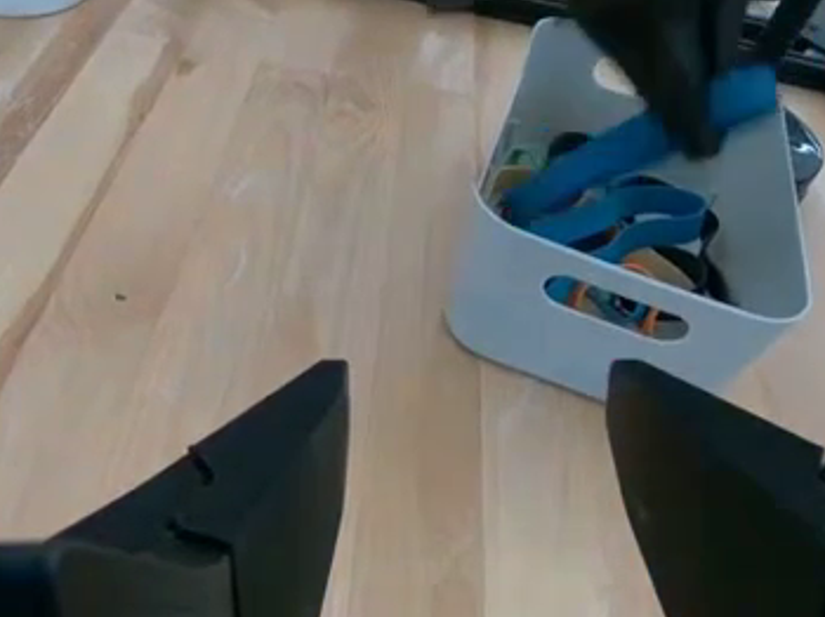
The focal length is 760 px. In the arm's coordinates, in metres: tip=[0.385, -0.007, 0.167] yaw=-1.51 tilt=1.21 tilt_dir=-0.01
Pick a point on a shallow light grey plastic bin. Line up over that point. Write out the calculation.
Shallow light grey plastic bin: at (557, 345)
Where the gripper would land: below the picture
Offset right in the picture ≈ 0.081 m
Offset up in the picture ≈ 0.145 m
Picture right, in the arm's axes = (cos(yaw), sin(yaw)) = (cos(-1.51), sin(-1.51)) = (0.061, -0.998)
Picture up, in the arm's axes = (-sin(yaw), cos(yaw)) = (0.998, 0.061)
Move = offset right × picture right + offset up × picture up = 0.081 × (0.061, -0.998) + 0.145 × (0.998, 0.061) = (0.150, -0.072) m
Target = tip + move = (0.385, -0.007) + (0.150, -0.072) = (0.535, -0.079) m
Length of the move = √(0.150² + (-0.072)²) = 0.166 m
Lined up to begin with (within 0.02 m)? 0.166 ≥ 0.02, so no
